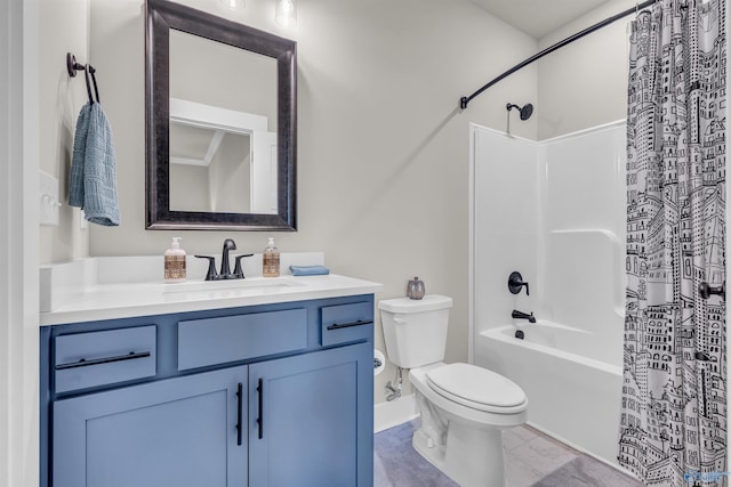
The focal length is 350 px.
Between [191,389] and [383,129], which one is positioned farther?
[383,129]

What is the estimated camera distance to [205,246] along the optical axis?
1.53 metres

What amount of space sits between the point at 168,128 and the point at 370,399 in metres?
1.38

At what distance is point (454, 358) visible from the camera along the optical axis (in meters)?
2.34

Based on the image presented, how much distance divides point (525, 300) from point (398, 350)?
130 centimetres

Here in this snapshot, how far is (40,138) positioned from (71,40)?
1.54 ft

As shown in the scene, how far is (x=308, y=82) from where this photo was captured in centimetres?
177

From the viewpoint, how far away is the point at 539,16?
2580mm

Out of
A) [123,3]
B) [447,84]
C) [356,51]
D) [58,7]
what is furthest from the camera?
[447,84]

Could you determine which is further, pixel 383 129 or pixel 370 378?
pixel 383 129

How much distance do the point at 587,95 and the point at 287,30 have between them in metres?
2.19

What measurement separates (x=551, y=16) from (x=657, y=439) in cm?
278

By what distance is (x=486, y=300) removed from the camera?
243cm

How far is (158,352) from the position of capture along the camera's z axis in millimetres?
958

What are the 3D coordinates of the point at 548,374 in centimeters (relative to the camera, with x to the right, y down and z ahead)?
(105, 76, 199)

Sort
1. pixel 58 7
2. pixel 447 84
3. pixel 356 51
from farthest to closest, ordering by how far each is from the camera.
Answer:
pixel 447 84, pixel 356 51, pixel 58 7

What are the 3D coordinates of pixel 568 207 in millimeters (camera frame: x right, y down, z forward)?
(1510, -272, 2572)

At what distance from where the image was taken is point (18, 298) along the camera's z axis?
68 cm

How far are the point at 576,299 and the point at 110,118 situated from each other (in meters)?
2.90

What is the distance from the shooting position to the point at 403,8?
2.10 m

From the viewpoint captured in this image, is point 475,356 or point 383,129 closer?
point 383,129

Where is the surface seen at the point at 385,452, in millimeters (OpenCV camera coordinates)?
(107, 1116, 1844)

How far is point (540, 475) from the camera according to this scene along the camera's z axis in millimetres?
1662
